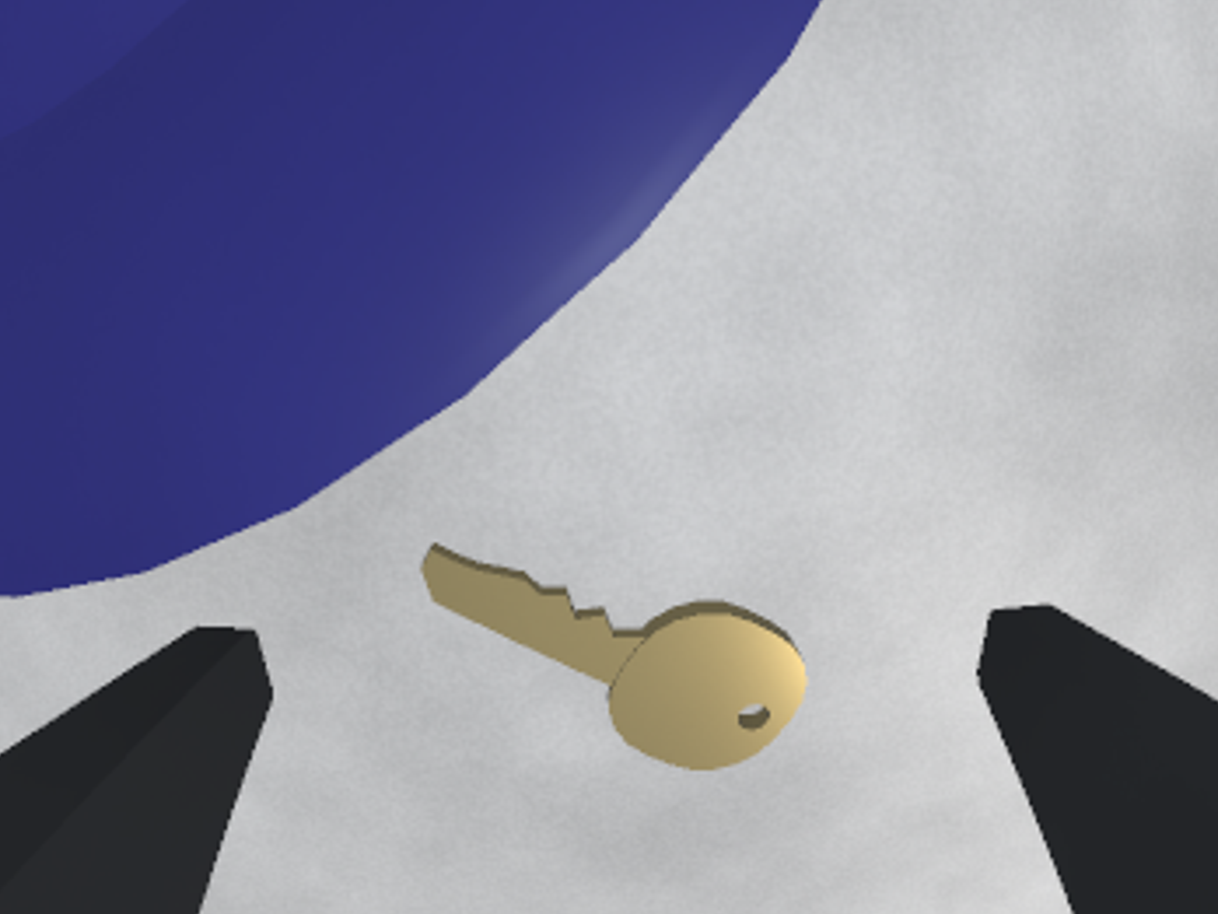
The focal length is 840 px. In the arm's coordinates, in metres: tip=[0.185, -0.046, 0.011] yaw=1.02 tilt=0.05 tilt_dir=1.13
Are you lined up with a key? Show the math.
Key: at (649, 667)
Going straight down, the gripper lands at: (619, 619)
Offset right in the image ≈ 0.003 m
Offset up in the image ≈ -0.004 m
Image right, in the arm's axes = (cos(yaw), sin(yaw)) = (cos(1.02), sin(1.02)) = (0.523, 0.852)
Image up, in the arm's axes = (-sin(yaw), cos(yaw)) = (-0.852, 0.523)
Move = offset right * image right + offset up * image up = 0.003 * (0.523, 0.852) + (-0.004) * (-0.852, 0.523) = (0.005, 0.000) m
Goal = tip + move = (0.185, -0.046) + (0.005, 0.000) = (0.190, -0.046) m
Distance to move = sqrt(0.005^2 + 0.000^2) = 0.005 m
Lined up (within 0.02 m)? 0.005 < 0.02, so yes
